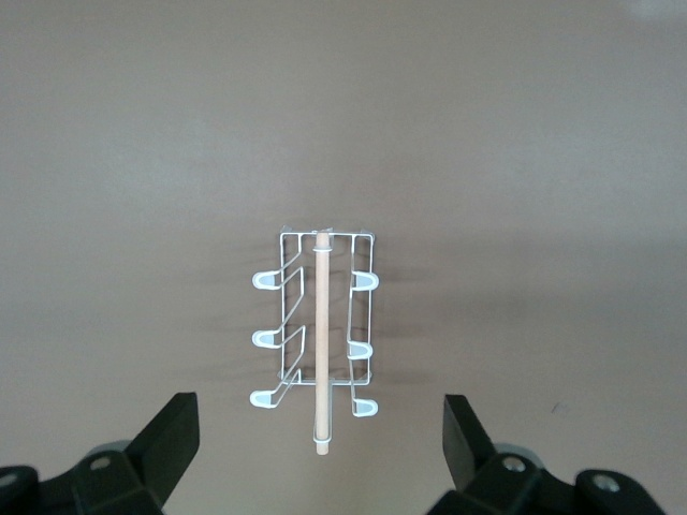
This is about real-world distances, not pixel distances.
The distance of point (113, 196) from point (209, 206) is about 5.5 inches.
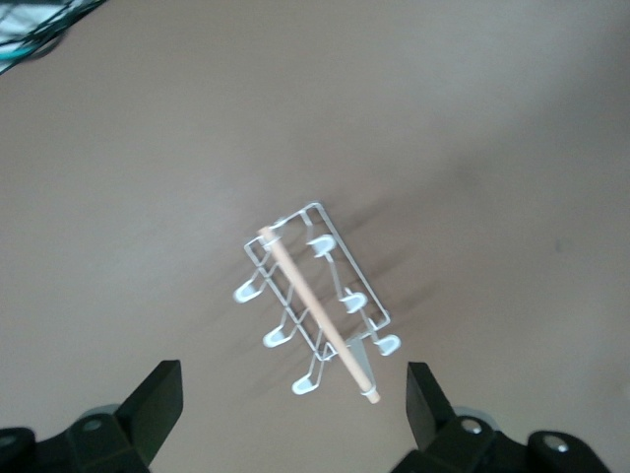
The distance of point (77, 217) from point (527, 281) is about 28.7 inches.
